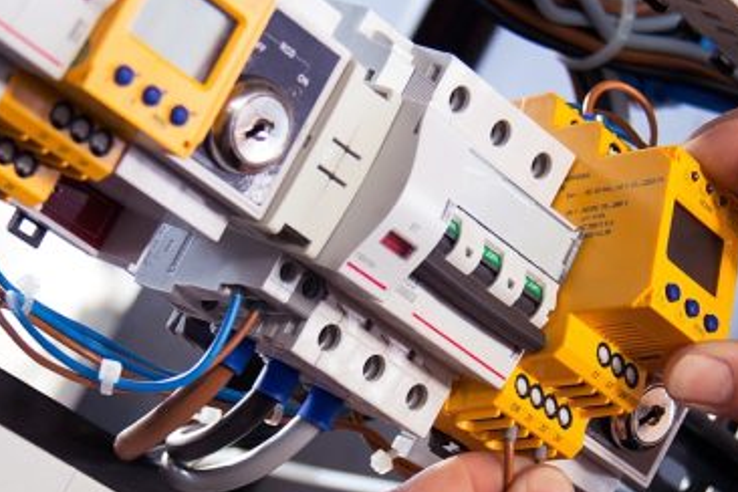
1. How wide is the brown wire seen at (x=180, y=402), so I know how far to open the claw, in centimetres? Number only.
0.8
2. Range to the black cable seen at (x=222, y=428), in centimetres? Number only.
61.1
3. Give me the width of the black cable seen at (x=222, y=428), please. (Unit: centimetres) Number only.
0.7
